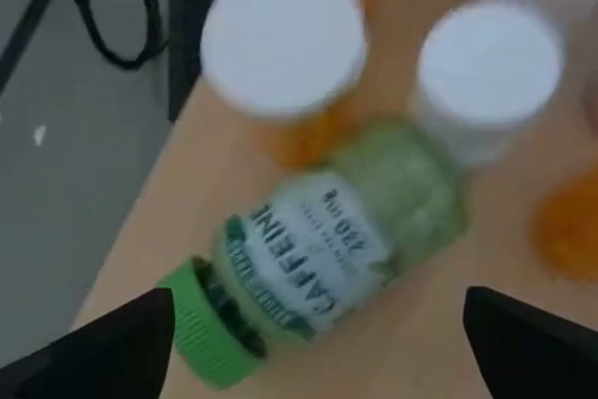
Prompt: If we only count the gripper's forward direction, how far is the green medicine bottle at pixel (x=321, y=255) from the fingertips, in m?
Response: Estimated 0.012 meters.

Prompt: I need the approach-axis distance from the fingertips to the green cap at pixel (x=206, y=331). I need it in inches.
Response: Around 0.5 inches to go.

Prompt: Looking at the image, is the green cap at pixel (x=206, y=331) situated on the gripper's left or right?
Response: Going by the photo, left.

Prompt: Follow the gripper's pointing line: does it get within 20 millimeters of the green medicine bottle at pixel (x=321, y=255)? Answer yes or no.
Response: yes

